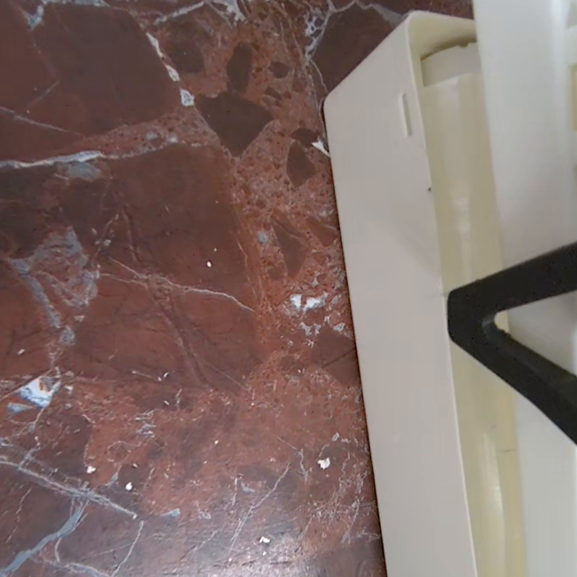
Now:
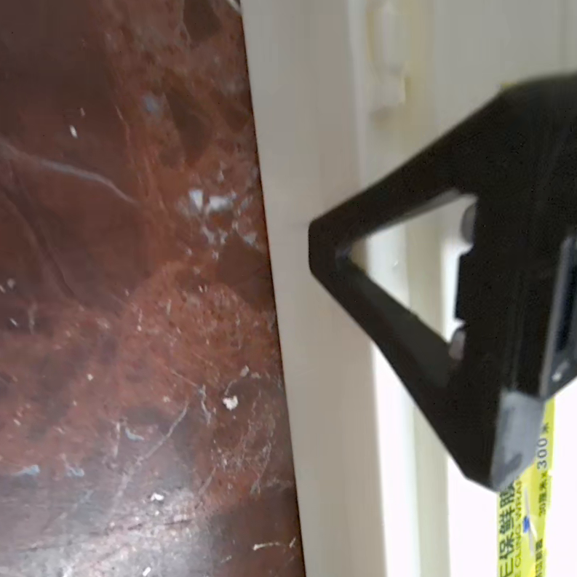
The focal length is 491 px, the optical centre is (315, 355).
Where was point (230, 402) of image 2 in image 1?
[323, 463]
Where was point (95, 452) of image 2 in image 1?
[219, 500]
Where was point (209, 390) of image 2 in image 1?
[306, 452]
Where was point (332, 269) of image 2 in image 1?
moved
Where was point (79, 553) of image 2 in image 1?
out of view
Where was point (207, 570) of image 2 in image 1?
out of view
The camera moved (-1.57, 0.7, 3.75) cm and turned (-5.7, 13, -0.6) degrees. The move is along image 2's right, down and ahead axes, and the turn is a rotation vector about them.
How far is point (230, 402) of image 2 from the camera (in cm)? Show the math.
Same point in image 1: (323, 463)
Lens distortion: small, but non-square pixels can throw off triangulation
Depth ~ 19.4 cm
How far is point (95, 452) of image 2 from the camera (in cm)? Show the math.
Same point in image 1: (219, 500)
Lens distortion: small, but non-square pixels can throw off triangulation
Depth ~ 16.1 cm
